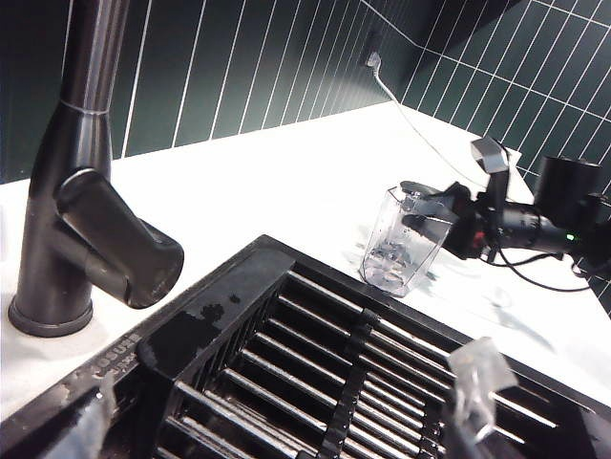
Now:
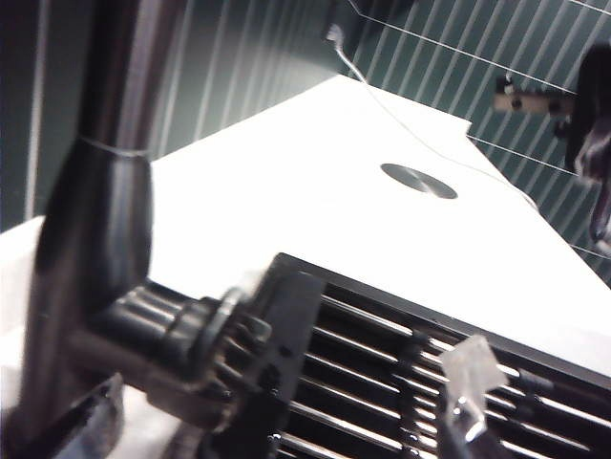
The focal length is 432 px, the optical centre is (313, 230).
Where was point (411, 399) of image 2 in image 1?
[362, 372]
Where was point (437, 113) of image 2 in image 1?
hidden
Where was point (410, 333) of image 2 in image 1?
[361, 310]
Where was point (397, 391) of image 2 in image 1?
[349, 363]
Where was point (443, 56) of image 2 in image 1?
[498, 88]
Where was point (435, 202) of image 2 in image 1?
hidden
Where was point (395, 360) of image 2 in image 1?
[347, 333]
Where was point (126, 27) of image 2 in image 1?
[88, 35]
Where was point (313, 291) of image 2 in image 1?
[280, 265]
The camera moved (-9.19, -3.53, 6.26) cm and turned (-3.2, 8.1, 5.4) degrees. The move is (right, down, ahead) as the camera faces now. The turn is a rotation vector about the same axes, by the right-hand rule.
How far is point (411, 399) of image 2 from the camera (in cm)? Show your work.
Match in image 1: (362, 372)
Lens distortion: small
With the camera's turn undone = (362, 372) rotated by (3.2, -8.1, -5.4) degrees = (312, 342)
Parallax in x = 312 − 411 = -99 px
Pixels from centre = 312 − 313 = -1 px
Depth = (focal length × move right − pixels from centre × move ahead) / parallax = (432 × (-9.19) − (-1) × 6.26) / (-99) = (-3970.08 − (-6.26)) / (-99) = -3963.82 / (-99) = 40.0 cm
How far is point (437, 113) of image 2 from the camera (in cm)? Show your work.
Match in image 1: hidden, so can't triangulate
Depth ≈ 182.0 cm
